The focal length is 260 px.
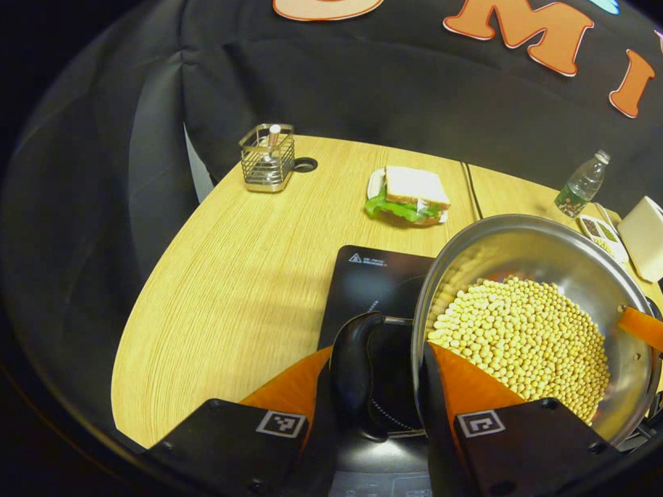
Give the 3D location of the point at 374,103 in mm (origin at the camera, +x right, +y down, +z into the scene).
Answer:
(81, -372, 492)

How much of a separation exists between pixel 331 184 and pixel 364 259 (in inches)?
8.88

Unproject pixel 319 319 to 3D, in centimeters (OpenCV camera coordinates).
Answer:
(-1.5, 8.7, 27.0)

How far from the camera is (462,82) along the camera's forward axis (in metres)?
0.384

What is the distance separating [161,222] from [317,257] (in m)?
0.544

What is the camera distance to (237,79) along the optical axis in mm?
492

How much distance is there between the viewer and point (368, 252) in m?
0.275

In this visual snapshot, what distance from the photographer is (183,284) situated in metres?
0.283

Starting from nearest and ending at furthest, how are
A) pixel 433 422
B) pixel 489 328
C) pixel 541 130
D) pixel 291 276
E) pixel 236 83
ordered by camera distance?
1. pixel 433 422
2. pixel 489 328
3. pixel 291 276
4. pixel 541 130
5. pixel 236 83

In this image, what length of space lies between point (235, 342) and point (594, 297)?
1.232 ft

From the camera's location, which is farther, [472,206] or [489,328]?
[472,206]

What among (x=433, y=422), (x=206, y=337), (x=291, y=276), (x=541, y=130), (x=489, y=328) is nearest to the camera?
(x=433, y=422)

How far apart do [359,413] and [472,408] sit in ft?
0.151

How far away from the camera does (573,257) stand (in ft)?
0.529

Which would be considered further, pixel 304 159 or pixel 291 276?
pixel 304 159

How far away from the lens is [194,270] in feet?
0.979

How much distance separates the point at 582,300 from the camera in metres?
0.160

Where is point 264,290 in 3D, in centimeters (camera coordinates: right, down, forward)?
(-7.9, 5.5, 29.1)

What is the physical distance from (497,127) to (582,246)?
45.9 centimetres

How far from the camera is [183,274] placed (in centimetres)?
29.3

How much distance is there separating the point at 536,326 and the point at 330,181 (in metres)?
0.400

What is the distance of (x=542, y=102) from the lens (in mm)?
339

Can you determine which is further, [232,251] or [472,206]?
[472,206]
